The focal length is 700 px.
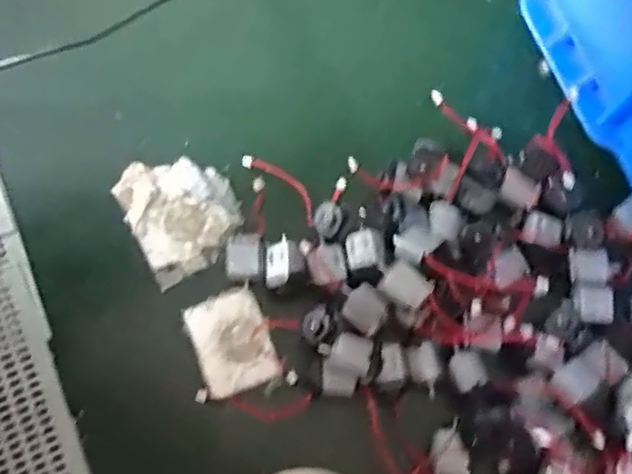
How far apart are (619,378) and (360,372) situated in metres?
0.119

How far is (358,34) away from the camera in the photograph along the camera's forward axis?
1.356 ft

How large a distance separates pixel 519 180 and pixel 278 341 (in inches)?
5.83

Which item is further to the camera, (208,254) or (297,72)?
(297,72)

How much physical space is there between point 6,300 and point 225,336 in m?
0.108

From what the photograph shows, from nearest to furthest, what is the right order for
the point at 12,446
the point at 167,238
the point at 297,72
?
the point at 12,446 < the point at 167,238 < the point at 297,72

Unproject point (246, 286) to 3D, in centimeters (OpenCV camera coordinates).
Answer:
(-3.5, 2.5, 35.1)

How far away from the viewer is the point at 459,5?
41.5 centimetres

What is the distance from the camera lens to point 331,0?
41.6 centimetres

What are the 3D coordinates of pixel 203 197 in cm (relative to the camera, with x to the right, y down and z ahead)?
(-5.8, -2.0, 36.2)

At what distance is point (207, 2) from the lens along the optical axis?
1.370 ft

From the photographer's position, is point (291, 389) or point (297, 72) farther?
point (297, 72)

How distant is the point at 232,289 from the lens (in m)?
0.353

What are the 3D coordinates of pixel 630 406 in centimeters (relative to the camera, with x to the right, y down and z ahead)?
(14.3, 7.7, 31.5)

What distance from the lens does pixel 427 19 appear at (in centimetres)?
41.4

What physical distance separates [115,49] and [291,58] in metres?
0.112

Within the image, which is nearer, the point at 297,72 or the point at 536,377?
the point at 536,377

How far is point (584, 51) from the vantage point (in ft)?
1.200

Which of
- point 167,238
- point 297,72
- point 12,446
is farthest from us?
point 297,72

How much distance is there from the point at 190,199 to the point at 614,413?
22.9 centimetres

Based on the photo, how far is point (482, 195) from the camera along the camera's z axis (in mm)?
353

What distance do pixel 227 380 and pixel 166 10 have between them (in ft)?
0.750

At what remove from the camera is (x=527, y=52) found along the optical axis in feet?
1.314
